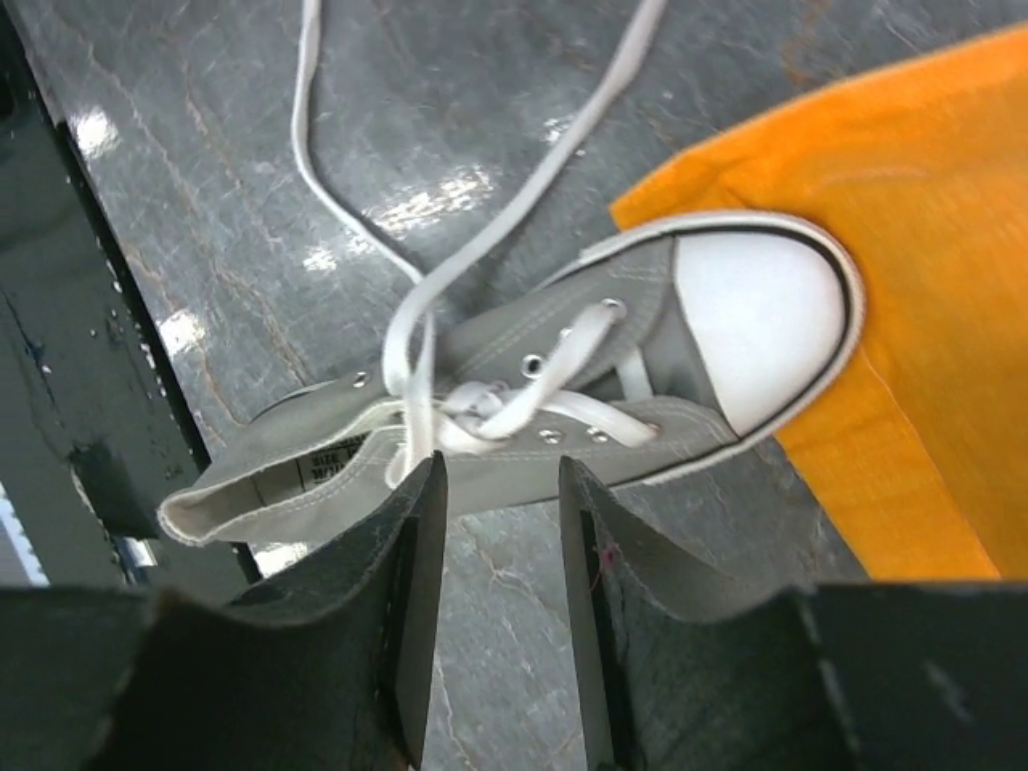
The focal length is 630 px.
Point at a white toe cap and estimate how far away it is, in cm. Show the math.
Location: (762, 297)
Edges: (736, 233), (800, 393)
Size in pixels = √((800 − 736)² + (393 − 233)²) = 172 px
Physical size ≈ 5.7 cm
Distance from the camera = focal length × physical size / size in pixels = 630 × 5.7 / 172 = 20.9 cm
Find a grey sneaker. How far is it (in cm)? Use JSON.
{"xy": [691, 333], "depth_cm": 20.5}
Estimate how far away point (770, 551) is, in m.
0.256
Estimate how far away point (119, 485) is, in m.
0.314
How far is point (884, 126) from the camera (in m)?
0.199
